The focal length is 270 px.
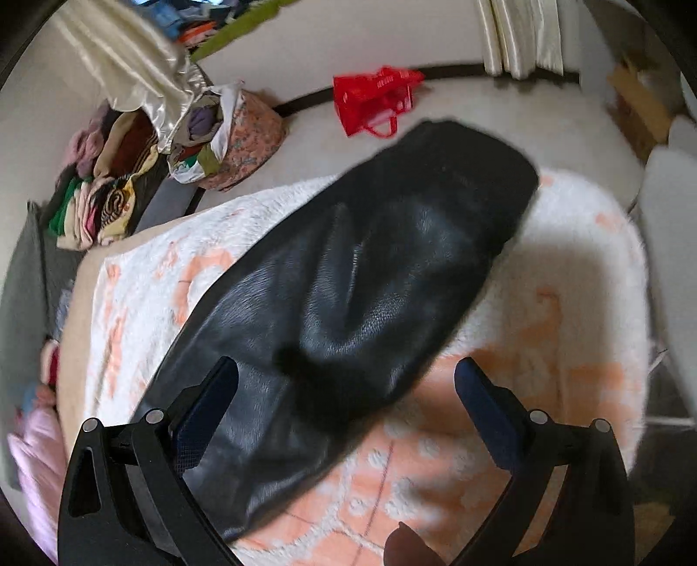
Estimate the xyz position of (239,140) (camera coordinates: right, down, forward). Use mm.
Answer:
(-475, -645, 992)

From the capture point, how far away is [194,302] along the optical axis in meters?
0.192

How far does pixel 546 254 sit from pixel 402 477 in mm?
128

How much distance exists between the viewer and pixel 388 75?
787mm

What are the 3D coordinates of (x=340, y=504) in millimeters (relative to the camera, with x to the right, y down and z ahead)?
(-3, 108, 99)

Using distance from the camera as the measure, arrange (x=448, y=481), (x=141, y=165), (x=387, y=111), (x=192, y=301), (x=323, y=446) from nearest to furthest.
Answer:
(x=448, y=481), (x=323, y=446), (x=192, y=301), (x=387, y=111), (x=141, y=165)

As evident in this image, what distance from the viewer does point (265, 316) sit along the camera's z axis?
0.409 ft

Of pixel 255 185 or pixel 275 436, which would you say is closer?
pixel 275 436

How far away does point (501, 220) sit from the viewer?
0.104 m

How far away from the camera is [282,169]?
3.535 feet

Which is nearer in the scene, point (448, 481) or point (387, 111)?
point (448, 481)

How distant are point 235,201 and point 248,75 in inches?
54.55

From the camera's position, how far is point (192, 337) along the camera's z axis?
136mm

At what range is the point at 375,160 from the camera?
0.128 metres

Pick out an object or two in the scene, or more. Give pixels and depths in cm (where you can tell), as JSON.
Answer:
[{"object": "blanket", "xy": [566, 270], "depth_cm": 9.9}, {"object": "red bag", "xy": [374, 100], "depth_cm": 85.2}, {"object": "cloth basket", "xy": [235, 139], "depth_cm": 97.6}, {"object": "white chair", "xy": [671, 243]}]

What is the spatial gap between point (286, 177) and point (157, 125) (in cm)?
93.5

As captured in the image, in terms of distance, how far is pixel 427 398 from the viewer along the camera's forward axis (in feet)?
0.352

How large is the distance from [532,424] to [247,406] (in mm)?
122
